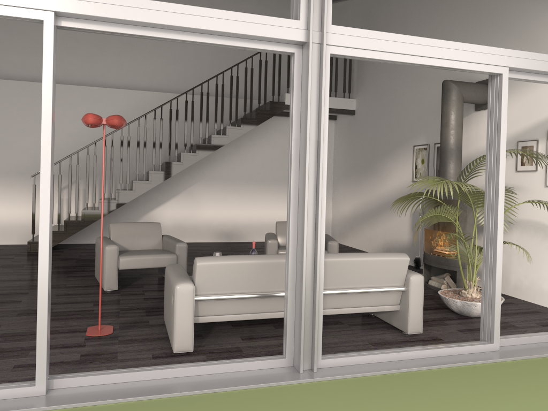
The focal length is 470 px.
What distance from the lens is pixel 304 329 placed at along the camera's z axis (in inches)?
126

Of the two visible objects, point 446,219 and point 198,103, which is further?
point 198,103

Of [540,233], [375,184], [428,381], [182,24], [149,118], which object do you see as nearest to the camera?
[182,24]

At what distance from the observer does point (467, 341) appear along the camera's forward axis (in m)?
3.95

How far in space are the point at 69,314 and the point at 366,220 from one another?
5.95 meters

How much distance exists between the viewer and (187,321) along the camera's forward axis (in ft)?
11.2

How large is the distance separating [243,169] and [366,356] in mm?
6935

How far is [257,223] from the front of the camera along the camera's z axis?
10082mm

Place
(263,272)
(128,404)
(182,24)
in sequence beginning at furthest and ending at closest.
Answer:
(263,272)
(182,24)
(128,404)

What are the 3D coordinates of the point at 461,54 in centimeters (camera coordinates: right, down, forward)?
(139, -98, 352)

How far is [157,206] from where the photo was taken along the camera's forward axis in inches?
372

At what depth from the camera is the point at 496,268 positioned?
3665 mm

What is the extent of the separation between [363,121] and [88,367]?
724 cm

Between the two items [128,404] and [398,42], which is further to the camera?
[398,42]

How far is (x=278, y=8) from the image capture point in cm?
1118

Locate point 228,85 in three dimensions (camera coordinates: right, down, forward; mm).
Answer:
(-1047, -2317, 10854)

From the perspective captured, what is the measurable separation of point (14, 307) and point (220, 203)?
551cm

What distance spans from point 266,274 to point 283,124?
688 cm

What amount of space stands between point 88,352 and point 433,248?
4552 millimetres

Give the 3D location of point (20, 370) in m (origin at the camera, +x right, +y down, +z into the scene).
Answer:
(-1.66, 1.20, 3.11)

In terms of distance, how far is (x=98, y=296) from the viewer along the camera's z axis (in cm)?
509

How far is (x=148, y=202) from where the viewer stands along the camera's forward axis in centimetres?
941

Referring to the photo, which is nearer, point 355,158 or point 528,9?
point 528,9
